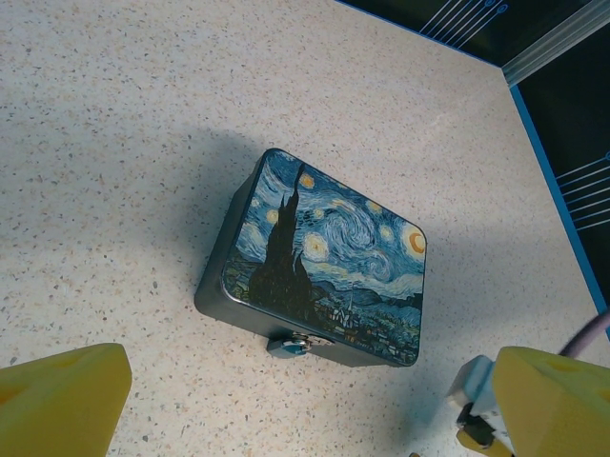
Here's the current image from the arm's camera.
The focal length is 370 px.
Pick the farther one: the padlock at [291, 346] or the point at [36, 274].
the padlock at [291, 346]
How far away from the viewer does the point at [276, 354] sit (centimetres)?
31.0 centimetres
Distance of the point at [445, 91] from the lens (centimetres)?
62.0 centimetres
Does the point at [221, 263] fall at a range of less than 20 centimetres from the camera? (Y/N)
N
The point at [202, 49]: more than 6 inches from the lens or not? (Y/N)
Y
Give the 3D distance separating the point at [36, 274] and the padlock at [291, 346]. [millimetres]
188 millimetres
